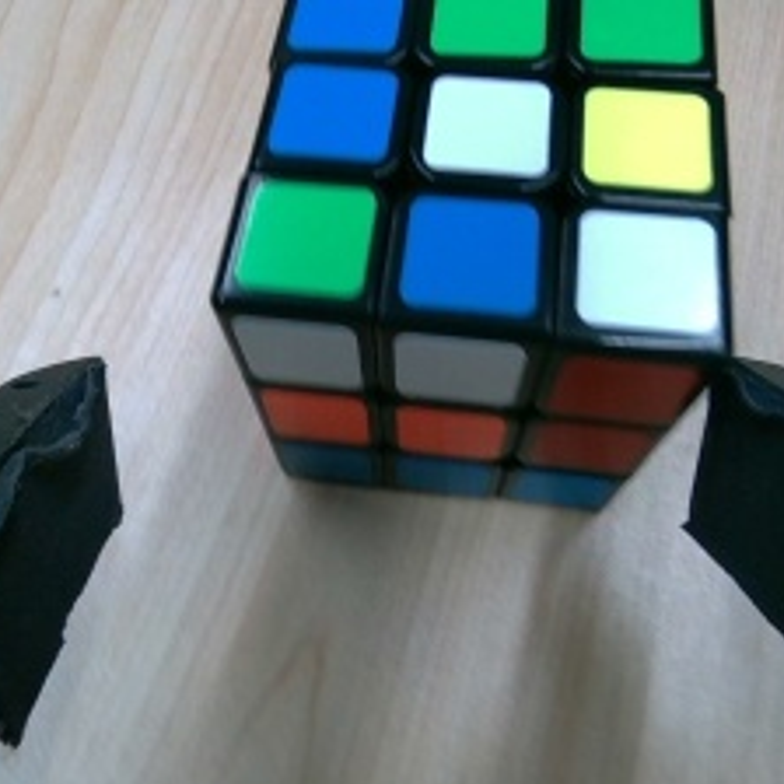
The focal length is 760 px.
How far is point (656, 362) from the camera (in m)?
0.076
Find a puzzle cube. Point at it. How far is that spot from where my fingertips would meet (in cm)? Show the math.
Where the fingertips would meet: at (421, 433), depth ≈ 11.2 cm
Puzzle cube: at (477, 264), depth ≈ 7.9 cm
Ahead = object depth - fingertip depth = 7.9 - 11.2 = -3.3 cm
Right of the fingertips ≈ 0.3 cm
Down from the fingertips ≈ -1.8 cm
Distance = √(ahead² + right² + down²) = √((-3.3)² + 0.3² + (-1.8)²) = 3.8 cm
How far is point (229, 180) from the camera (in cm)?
16.3
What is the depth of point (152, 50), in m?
0.181
